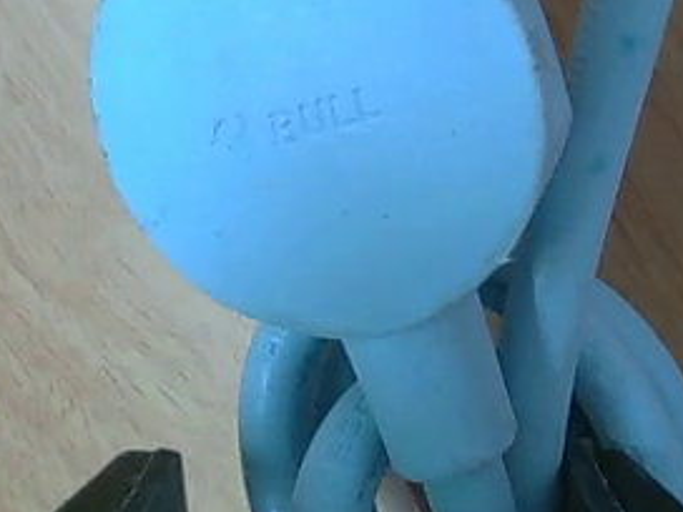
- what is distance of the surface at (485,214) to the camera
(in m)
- 0.066 m.
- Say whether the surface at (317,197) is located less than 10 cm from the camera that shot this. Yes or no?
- Yes.
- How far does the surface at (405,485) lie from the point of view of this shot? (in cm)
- 11.8 cm.
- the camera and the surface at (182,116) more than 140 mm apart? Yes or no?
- No.
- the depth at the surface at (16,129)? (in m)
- 0.123 m.
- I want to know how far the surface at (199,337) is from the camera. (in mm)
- 122 mm.
